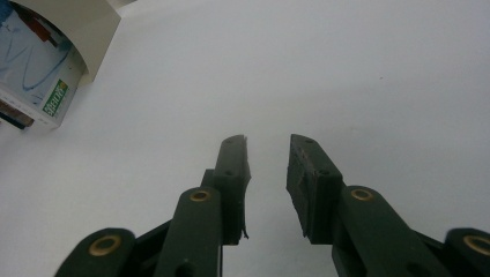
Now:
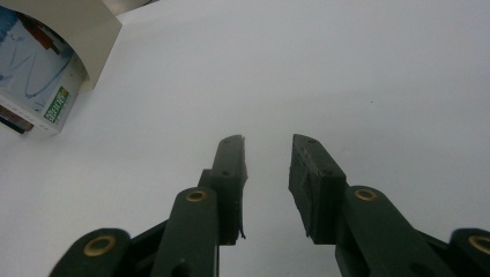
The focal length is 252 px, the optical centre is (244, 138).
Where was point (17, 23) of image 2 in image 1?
[13, 14]
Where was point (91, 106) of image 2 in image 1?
[91, 99]
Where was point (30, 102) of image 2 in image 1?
[28, 94]
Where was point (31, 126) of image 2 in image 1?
[32, 121]
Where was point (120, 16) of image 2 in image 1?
[119, 9]
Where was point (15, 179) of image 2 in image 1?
[15, 174]
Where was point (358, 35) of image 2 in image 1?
[364, 14]
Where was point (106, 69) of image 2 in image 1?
[106, 62]
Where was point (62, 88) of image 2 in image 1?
[61, 81]
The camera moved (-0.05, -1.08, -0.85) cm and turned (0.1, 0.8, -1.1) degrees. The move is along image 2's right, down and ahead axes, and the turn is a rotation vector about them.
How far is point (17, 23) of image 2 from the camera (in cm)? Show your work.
Same point in image 1: (13, 14)
Lens distortion: small
Without the rotation = (13, 14) rotated by (-0.1, -0.8, 1.1) degrees = (9, 8)
Parallax in y = 8 - 23 = -15 px
Pixels from centre = 8 - 138 = -130 px
Depth = (focal length * move down - pixels from centre * move ahead) / parallax = (252 * (-1.08) - (-130) * (-0.85)) / (-15) = (-272.16 - 110.5) / (-15) = -382.66 / (-15) = 25.5 cm
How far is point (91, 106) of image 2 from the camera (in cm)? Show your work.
Same point in image 1: (91, 99)
Lens distortion: small
Without the rotation = (91, 99) rotated by (-0.1, -0.8, 1.1) degrees = (87, 96)
Parallax in y = 96 - 106 = -10 px
Pixels from centre = 96 - 138 = -42 px
Depth = (focal length * move down - pixels from centre * move ahead) / parallax = (252 * (-1.08) - (-42) * (-0.85)) / (-10) = (-272.16 - 35.7) / (-10) = -307.86 / (-10) = 30.8 cm
